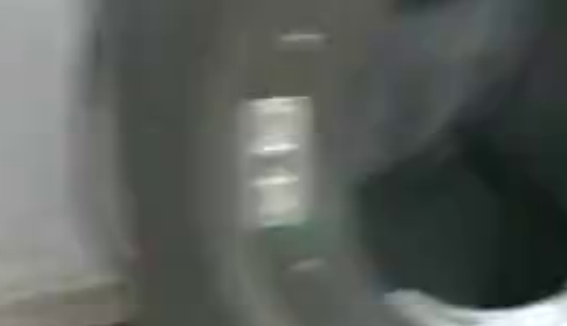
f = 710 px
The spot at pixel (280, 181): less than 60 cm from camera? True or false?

True.

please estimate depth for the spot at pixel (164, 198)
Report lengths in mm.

It's roughly 452 mm from the lens.

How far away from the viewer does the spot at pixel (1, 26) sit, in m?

That's 1.041 m.

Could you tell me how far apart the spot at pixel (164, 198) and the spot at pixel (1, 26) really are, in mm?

~685 mm

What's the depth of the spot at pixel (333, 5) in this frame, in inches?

It's 15.9 in away.

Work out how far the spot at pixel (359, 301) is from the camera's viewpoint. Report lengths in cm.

I'd estimate 46.9 cm.

